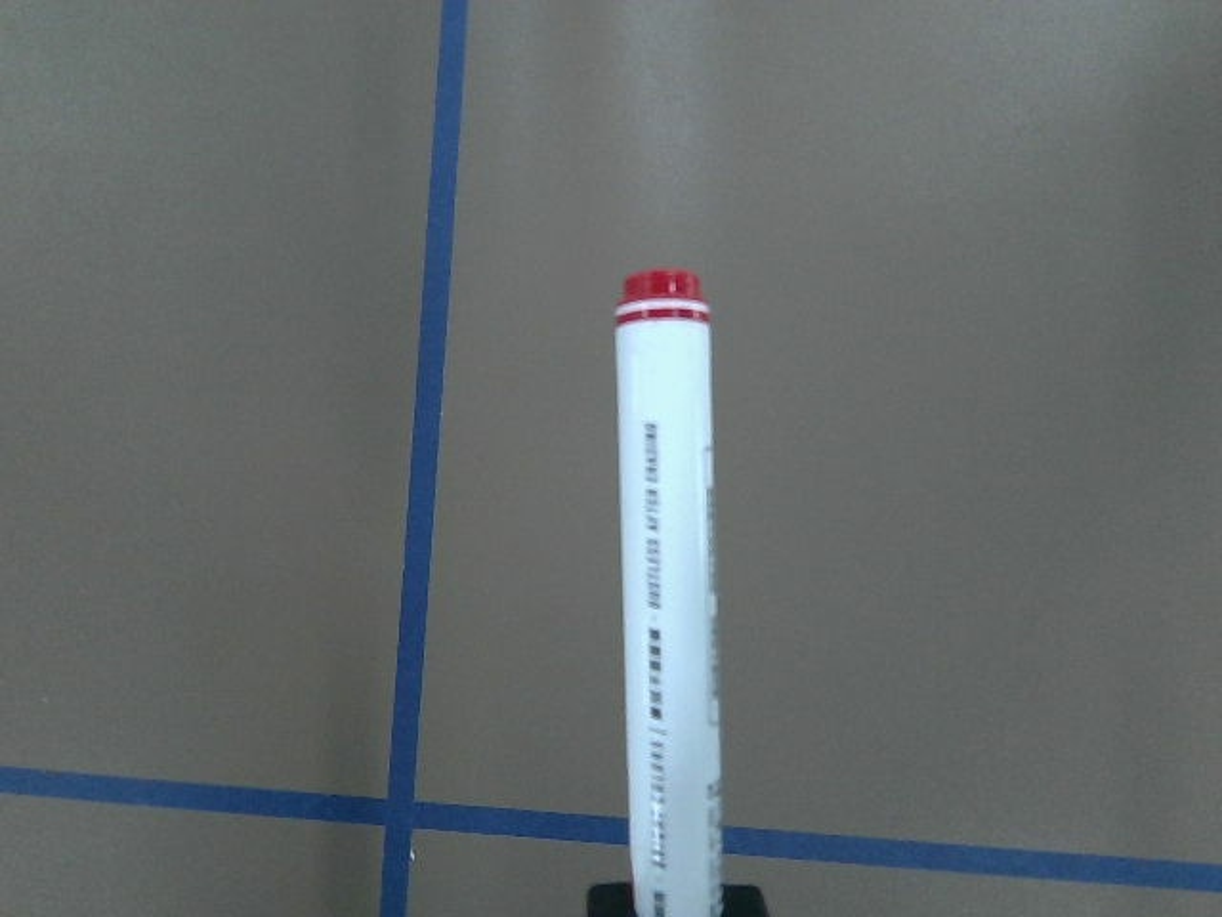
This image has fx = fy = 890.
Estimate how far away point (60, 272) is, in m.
0.34
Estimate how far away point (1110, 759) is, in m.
0.32
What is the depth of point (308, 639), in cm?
33.3
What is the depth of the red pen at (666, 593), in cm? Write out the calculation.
True size ≈ 1.3 cm
Opposite edges: (623, 594), (714, 592)
Size in pixels = √((714 − 623)² + (594 − 592)²) = 91 px
Distance = focal length × true size ÷ size in pixels = 890 × 1.3 ÷ 91 = 12.7 cm
